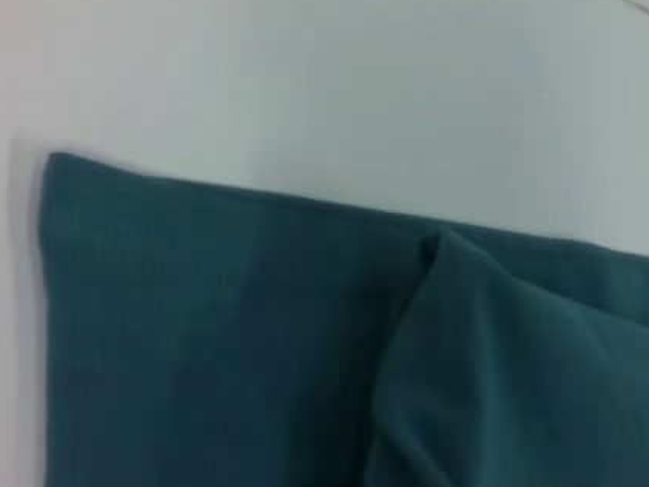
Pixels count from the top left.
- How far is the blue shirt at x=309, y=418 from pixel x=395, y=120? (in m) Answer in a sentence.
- The straight-line distance between the blue shirt at x=309, y=418 and pixel x=395, y=120 is 0.097 m.
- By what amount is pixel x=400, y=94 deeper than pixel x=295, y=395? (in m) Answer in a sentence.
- From the viewpoint, pixel x=400, y=94 is farther than pixel x=295, y=395 by approximately 0.055 m.
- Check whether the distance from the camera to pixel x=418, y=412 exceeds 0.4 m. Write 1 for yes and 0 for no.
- 0
